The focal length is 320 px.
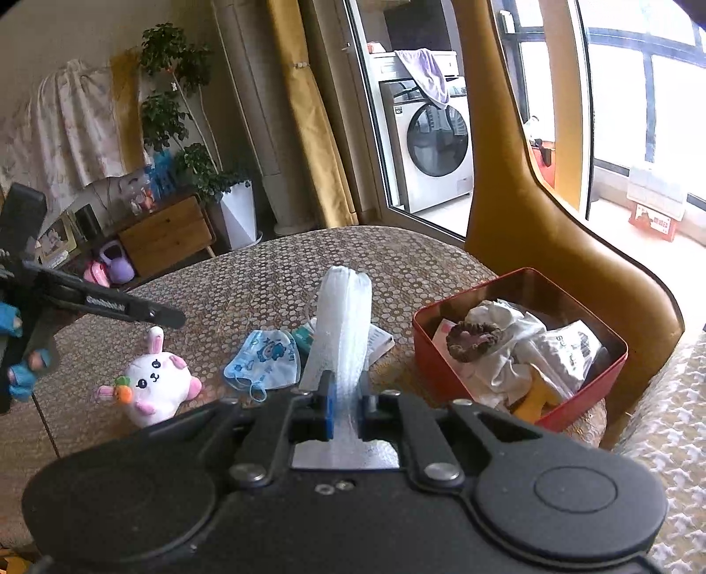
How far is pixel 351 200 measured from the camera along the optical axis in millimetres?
1781

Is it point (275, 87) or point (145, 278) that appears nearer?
point (275, 87)

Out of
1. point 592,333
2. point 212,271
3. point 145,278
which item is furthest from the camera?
point 145,278

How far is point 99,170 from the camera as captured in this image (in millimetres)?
1419

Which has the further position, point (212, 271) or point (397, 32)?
point (397, 32)

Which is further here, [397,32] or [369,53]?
[397,32]

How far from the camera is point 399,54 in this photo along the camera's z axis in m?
1.44

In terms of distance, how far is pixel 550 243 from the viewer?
60.4 centimetres

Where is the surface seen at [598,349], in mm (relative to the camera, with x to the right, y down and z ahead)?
(250, 47, 254)

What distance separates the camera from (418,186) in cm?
185.3

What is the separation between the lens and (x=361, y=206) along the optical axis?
1.80m

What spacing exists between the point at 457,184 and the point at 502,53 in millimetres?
1512

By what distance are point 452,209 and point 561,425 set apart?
1866 mm

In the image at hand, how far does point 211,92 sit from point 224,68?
6.39 inches

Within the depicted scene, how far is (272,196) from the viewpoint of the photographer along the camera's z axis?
6.167 ft

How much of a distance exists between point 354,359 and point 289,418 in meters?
0.05

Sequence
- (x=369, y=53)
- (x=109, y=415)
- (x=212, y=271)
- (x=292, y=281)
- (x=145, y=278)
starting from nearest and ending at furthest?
(x=109, y=415), (x=292, y=281), (x=212, y=271), (x=369, y=53), (x=145, y=278)

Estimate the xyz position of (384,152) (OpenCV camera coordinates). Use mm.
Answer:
(205, -796, 1633)

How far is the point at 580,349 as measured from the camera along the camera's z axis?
0.841 feet

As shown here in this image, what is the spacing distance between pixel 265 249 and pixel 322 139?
1095 mm

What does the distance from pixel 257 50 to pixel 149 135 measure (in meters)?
0.76

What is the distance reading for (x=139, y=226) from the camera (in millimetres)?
1543

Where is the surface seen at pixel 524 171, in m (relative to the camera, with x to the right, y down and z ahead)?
(0.418, -0.305, 0.648)
